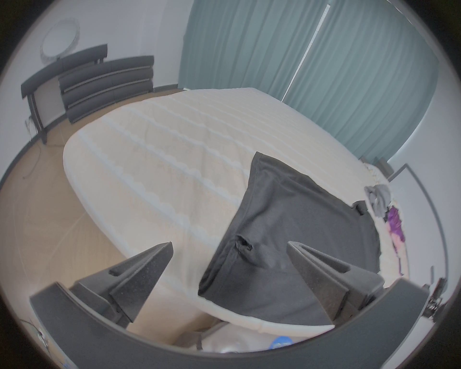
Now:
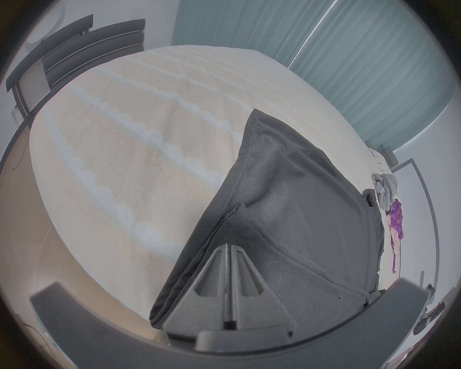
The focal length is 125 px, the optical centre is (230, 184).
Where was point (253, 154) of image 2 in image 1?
[257, 183]
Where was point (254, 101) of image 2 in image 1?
[255, 143]
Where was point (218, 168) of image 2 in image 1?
[237, 193]
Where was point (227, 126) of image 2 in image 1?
[239, 165]
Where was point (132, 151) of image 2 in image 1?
[183, 182]
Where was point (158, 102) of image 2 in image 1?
[192, 148]
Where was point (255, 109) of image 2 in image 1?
[257, 152]
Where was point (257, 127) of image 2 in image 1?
[259, 165]
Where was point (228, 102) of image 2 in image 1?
[237, 147]
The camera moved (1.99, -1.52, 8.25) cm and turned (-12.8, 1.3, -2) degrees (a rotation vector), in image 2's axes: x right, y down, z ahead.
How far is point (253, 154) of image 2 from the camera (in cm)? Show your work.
Match in image 1: (257, 183)
Lens distortion: small
With the camera's turn undone = (257, 183) rotated by (12.8, -1.3, 2) degrees = (255, 156)
Disparity in x = 255 - 253 = 2 px, too small to triangulate
Depth by eye ~ 15.1 cm
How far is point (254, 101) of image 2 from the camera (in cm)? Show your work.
Match in image 1: (255, 143)
Lens distortion: too large to triangulate
Depth by eye ~ 22.2 cm
